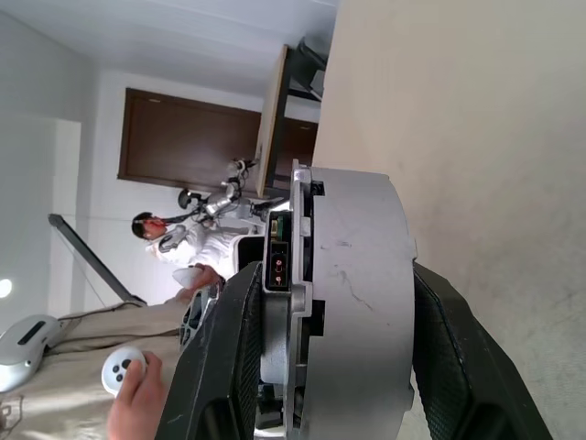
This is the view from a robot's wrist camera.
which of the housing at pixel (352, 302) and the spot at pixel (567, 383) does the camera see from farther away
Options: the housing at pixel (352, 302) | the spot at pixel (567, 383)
the spot at pixel (567, 383)
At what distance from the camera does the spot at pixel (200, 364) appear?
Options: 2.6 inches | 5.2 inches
2.6 inches
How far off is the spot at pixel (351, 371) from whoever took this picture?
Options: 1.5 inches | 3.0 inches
3.0 inches
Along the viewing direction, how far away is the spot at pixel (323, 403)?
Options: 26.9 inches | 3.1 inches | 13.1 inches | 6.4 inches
3.1 inches
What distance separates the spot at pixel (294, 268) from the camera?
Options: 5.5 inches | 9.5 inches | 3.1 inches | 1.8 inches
3.1 inches
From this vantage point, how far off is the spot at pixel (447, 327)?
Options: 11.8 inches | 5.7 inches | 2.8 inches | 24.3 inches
2.8 inches
